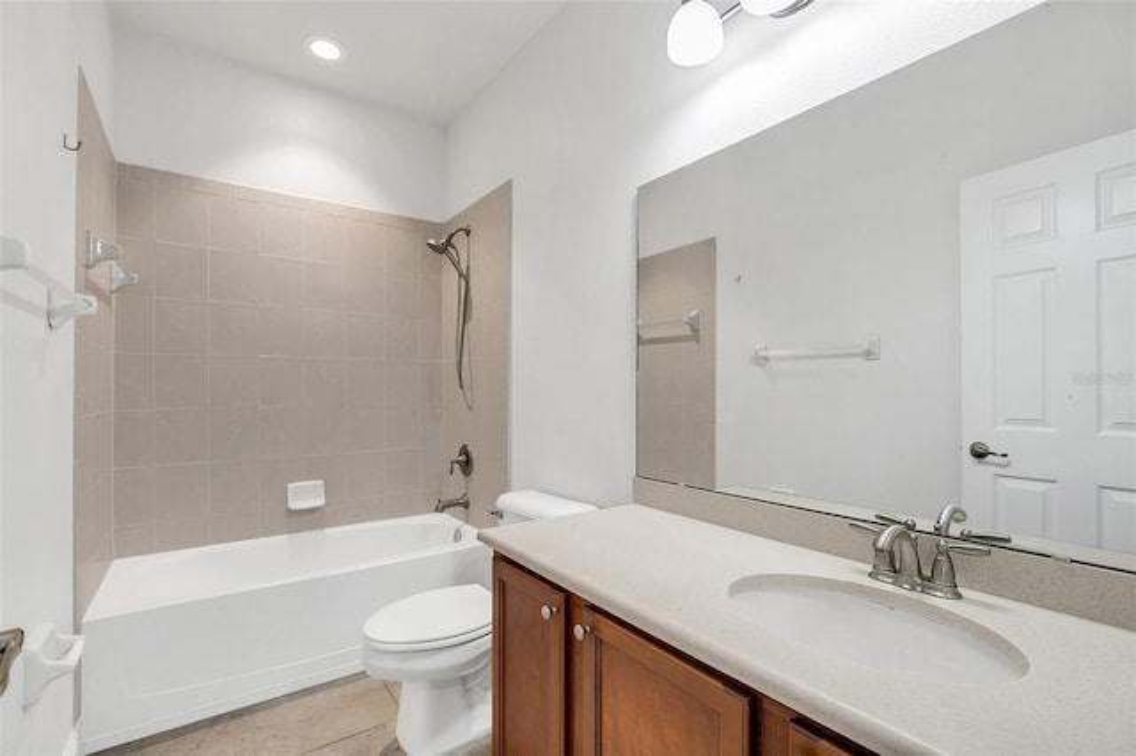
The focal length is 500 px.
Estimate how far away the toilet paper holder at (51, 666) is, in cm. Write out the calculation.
Endpoints: (53, 626), (25, 710)
Physical size ≈ 17.3 cm
Apparent size = √((53 - 25)² + (710 - 626)²) = 89 px
Distance = focal length · physical size / apparent size = 500 · 17.3 / 89 = 97.2 cm
